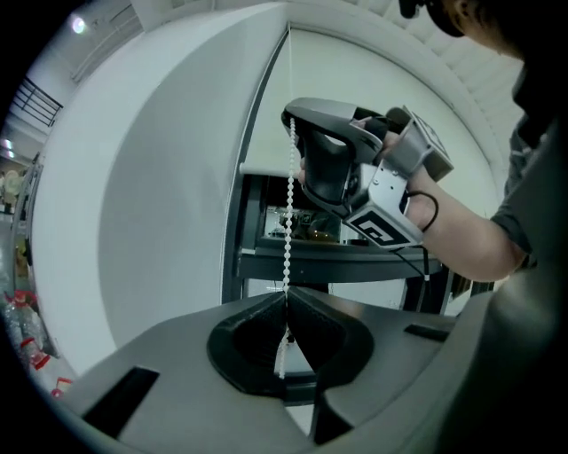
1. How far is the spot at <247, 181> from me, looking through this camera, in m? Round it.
Approximately 0.31 m
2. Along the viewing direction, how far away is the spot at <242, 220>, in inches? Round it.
Approximately 12 in
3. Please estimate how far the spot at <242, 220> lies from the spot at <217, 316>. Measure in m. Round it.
Approximately 0.27 m
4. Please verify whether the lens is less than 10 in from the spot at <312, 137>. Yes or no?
Yes
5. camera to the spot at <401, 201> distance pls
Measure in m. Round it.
Approximately 0.09 m
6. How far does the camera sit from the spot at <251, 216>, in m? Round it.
Approximately 0.31 m
